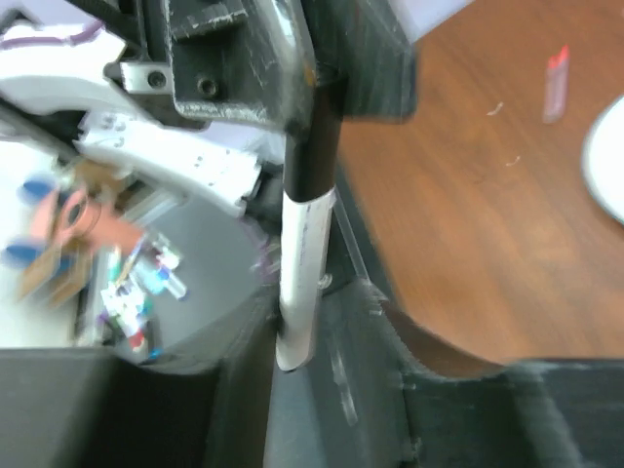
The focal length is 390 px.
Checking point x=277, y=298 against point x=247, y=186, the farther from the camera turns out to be point x=247, y=186.
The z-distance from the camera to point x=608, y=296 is 14 inches.
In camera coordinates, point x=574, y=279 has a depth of 15 inches.
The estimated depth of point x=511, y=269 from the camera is 16 inches.
